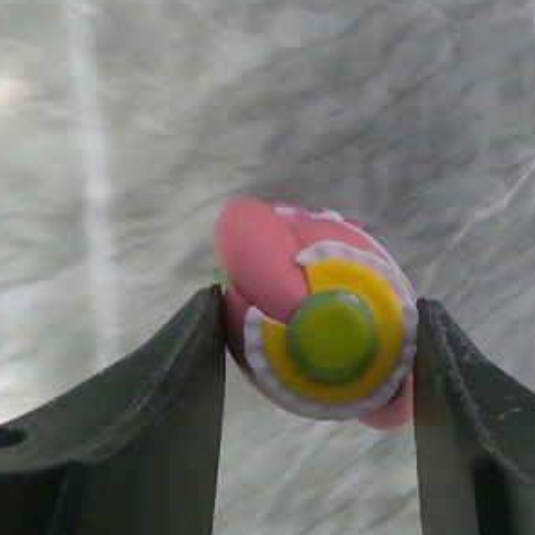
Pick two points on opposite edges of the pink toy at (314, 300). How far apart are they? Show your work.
True span ≈ 4.0 cm
Edges: (308, 415), (320, 211)
Span in the image = √((320 − 308)² + (415 − 211)²) = 204 px
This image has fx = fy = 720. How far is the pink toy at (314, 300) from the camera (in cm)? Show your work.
Depth = focal length × true span / span in the image = 720 × 4.0 / 204 = 14.1 cm
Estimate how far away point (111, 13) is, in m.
0.18
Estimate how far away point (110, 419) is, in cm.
8.2
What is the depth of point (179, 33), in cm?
18.2
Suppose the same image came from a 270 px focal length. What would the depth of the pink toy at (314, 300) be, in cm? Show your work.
Depth = focal length × true span / span in the image = 270 × 4.0 / 204 = 5.3 cm
